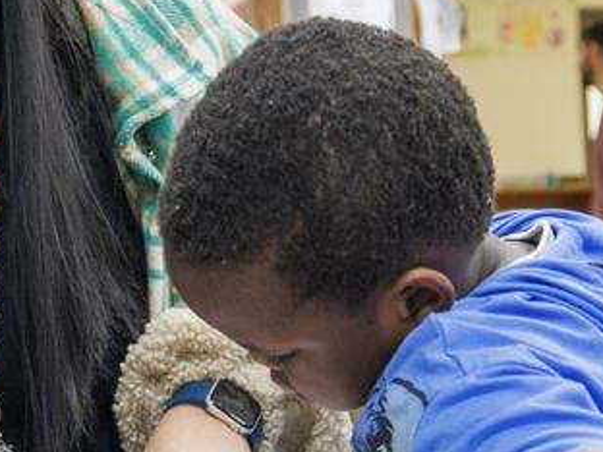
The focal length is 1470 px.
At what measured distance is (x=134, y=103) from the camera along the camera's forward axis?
1073mm

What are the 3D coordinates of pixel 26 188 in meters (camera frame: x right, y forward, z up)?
(-0.19, 1.06, 0.03)

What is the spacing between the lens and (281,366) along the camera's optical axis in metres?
0.88

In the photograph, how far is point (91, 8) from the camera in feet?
3.60

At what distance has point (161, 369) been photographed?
3.43 ft

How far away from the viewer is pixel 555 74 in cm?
777

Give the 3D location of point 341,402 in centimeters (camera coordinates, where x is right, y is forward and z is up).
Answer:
(3, 89, -11)

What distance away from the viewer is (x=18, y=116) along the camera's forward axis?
41.9 inches

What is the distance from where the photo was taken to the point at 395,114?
798 mm

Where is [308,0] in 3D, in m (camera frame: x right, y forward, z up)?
(0.02, 3.59, 0.56)

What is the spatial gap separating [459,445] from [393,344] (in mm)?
177

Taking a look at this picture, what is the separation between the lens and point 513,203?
251 inches

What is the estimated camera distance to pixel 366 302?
2.70 feet
